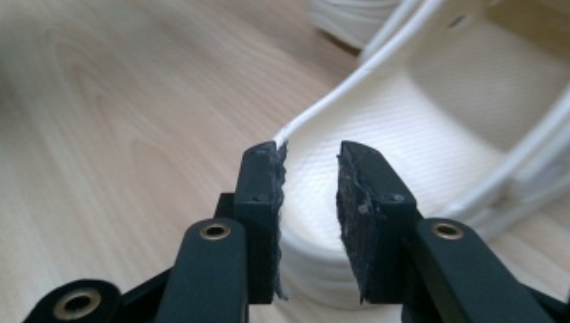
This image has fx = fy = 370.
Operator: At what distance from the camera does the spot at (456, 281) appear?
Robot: around 59 mm
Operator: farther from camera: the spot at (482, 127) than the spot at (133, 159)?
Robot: nope
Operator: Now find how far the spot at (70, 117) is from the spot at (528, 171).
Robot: around 273 mm
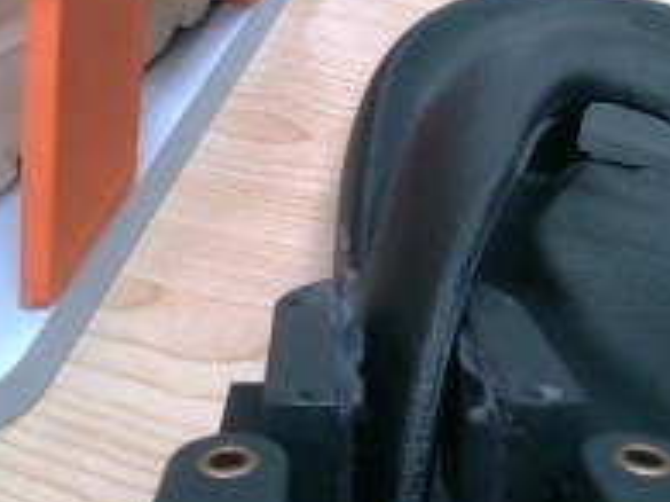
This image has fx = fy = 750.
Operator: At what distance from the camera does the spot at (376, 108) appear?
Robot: around 175 mm
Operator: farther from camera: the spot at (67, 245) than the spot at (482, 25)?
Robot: nope
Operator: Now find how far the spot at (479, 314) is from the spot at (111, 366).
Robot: around 91 mm
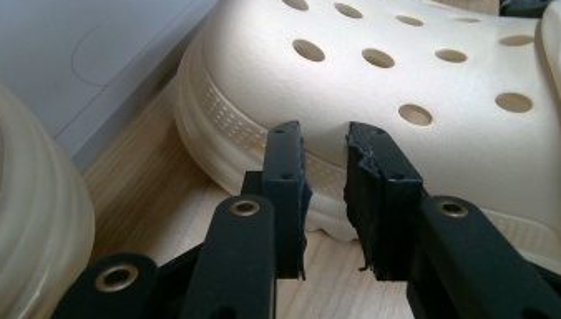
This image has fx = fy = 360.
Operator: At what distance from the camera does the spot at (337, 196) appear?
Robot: around 111 mm
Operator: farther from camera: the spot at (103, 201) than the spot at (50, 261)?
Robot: yep
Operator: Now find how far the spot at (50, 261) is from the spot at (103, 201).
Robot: around 57 mm
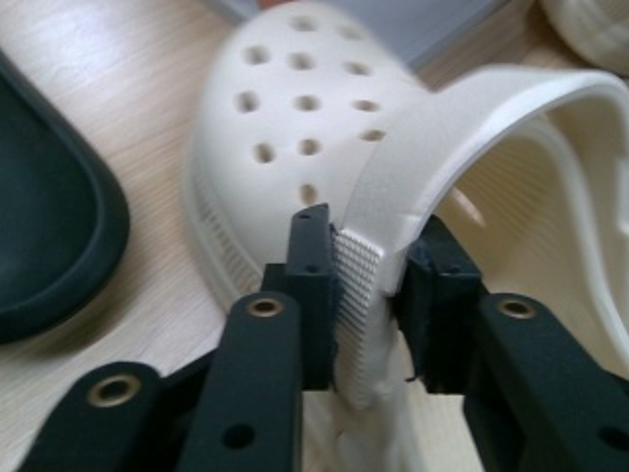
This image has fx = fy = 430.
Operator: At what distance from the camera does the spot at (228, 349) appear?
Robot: around 63 mm
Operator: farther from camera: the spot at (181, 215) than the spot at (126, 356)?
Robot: yep
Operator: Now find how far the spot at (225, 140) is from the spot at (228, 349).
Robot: around 101 mm
